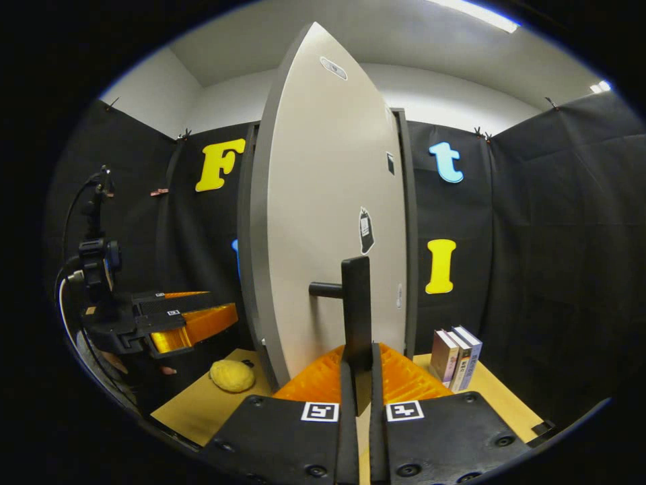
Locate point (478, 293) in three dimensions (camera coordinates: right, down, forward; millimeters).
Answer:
(673, 256, 745)

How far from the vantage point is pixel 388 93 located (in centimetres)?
102.6

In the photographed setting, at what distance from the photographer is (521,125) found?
1.656 feet

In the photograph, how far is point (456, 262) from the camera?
2.510ft

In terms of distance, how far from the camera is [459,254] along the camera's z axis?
764 millimetres

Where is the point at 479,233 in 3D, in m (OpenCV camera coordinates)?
(0.667, -0.050, 0.752)

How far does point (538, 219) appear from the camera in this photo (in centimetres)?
51.4

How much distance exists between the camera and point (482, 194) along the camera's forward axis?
752 millimetres

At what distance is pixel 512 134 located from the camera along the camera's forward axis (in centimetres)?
57.8

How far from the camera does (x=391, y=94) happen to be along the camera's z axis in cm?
102.4

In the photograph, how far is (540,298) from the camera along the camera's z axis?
474mm

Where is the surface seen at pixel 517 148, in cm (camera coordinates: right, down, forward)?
(82.9, -49.8, 57.5)
